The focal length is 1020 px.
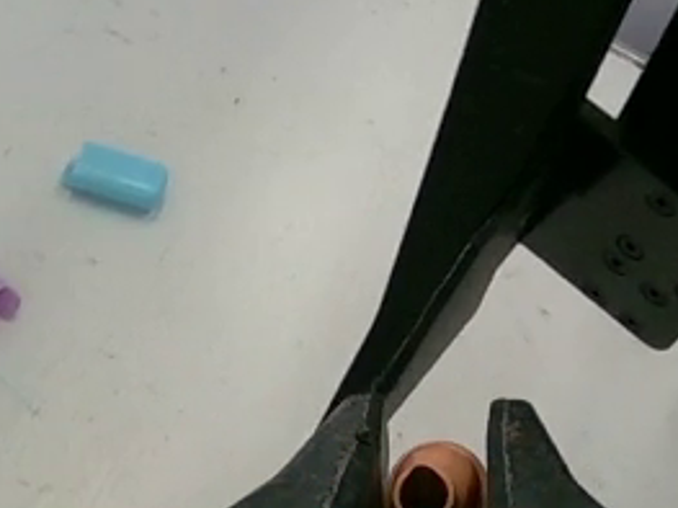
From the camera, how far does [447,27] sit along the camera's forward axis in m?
0.637

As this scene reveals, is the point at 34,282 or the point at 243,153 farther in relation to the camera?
the point at 243,153

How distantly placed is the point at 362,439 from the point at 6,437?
323 millimetres

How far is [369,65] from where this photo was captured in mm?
596

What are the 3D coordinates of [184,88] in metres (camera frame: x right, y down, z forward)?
(-0.078, -0.085, 0.546)

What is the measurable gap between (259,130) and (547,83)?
39.9 cm

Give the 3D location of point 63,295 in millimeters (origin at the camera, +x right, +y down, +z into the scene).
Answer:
(-118, 19, 460)

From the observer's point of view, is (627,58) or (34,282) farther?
(627,58)

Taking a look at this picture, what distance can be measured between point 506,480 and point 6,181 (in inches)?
16.38

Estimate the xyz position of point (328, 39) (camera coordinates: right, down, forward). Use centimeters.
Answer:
(-0.4, -12.3, 59.8)

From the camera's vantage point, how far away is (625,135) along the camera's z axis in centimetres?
18.2

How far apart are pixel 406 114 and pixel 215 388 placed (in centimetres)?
21.1

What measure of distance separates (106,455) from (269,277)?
118mm

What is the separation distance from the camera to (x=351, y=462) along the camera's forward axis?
0.390 feet

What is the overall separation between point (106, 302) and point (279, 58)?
0.188 metres

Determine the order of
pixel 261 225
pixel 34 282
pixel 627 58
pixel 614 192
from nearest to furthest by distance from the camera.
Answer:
pixel 614 192 < pixel 34 282 < pixel 261 225 < pixel 627 58

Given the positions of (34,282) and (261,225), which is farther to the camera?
(261,225)

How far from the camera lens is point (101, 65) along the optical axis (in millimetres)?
539

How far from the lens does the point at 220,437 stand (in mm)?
442

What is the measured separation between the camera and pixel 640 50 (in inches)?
28.20

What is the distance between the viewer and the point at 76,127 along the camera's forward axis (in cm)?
51.2

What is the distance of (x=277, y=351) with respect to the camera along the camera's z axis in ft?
1.549

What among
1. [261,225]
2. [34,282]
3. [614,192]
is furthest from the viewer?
[261,225]
